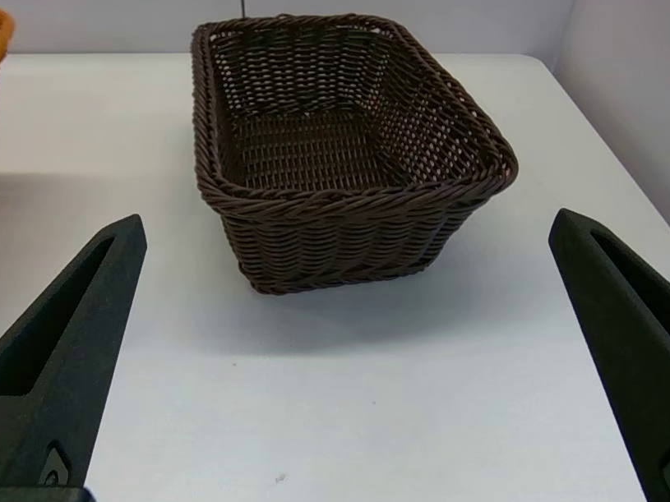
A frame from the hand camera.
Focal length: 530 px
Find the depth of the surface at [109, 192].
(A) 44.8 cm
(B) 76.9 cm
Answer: A
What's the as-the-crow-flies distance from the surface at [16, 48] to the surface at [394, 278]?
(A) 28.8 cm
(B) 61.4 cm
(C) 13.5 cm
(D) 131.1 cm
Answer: B
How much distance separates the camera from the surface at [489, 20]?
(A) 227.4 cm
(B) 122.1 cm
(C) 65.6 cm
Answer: C
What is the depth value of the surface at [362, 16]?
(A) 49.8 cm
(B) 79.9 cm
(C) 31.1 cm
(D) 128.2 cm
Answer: A
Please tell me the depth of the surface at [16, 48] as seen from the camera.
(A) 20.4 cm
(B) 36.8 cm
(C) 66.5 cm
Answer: C
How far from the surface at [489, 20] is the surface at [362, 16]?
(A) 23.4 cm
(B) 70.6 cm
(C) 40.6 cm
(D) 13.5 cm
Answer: A
